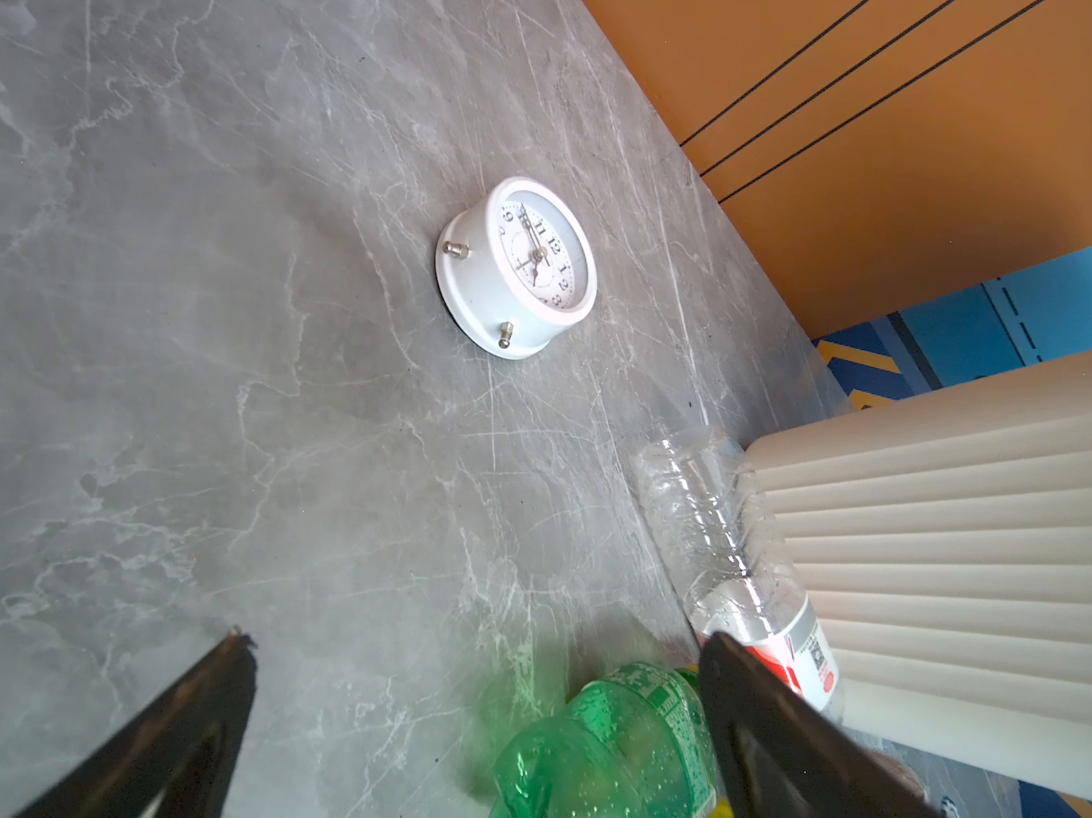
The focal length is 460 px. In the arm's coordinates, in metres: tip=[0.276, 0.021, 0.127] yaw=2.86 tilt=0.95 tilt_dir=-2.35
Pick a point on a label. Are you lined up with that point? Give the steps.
Label: at (791, 653)
Spot straight below the gripper: (311, 617)
Error right in the picture ≈ 0.252 m
Error up in the picture ≈ -0.027 m
Picture right, in the arm's axes = (cos(yaw), sin(yaw)) = (cos(2.86), sin(2.86)) = (-0.961, 0.278)
Picture up, in the arm's axes = (-sin(yaw), cos(yaw)) = (-0.278, -0.961)
Move = error right · picture right + error up · picture up = 0.252 · (-0.961, 0.278) + (-0.027) · (-0.278, -0.961) = (-0.235, 0.096) m
New position = tip + move = (0.276, 0.021) + (-0.235, 0.096) = (0.041, 0.117) m
Length of the move = √((-0.235)² + 0.096²) = 0.254 m
Lined up (within 0.02 m)? 0.254 ≥ 0.02, so no
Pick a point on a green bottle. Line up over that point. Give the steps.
Green bottle: at (616, 759)
Spot straight below the gripper: (311, 617)
Error right in the picture ≈ 0.107 m
Error up in the picture ≈ -0.050 m
Picture right, in the arm's axes = (cos(yaw), sin(yaw)) = (cos(2.86), sin(2.86)) = (-0.961, 0.278)
Picture up, in the arm's axes = (-sin(yaw), cos(yaw)) = (-0.278, -0.961)
Move = error right · picture right + error up · picture up = 0.107 · (-0.961, 0.278) + (-0.050) · (-0.278, -0.961) = (-0.089, 0.078) m
New position = tip + move = (0.276, 0.021) + (-0.089, 0.078) = (0.187, 0.099) m
Length of the move = √((-0.089)² + 0.078²) = 0.118 m
Already lined up (within 0.02 m)? 0.118 ≥ 0.02, so no
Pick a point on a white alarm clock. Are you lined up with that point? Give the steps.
White alarm clock: at (516, 268)
Spot straight below the gripper: (311, 617)
Error right in the picture ≈ 0.076 m
Error up in the picture ≈ 0.155 m
Picture right, in the arm's axes = (cos(yaw), sin(yaw)) = (cos(2.86), sin(2.86)) = (-0.961, 0.278)
Picture up, in the arm's axes = (-sin(yaw), cos(yaw)) = (-0.278, -0.961)
Move = error right · picture right + error up · picture up = 0.076 · (-0.961, 0.278) + 0.155 · (-0.278, -0.961) = (-0.116, -0.128) m
New position = tip + move = (0.276, 0.021) + (-0.116, -0.128) = (0.160, -0.107) m
Length of the move = √((-0.116)² + (-0.128)²) = 0.173 m
Lined up (within 0.02 m)? 0.173 ≥ 0.02, so no
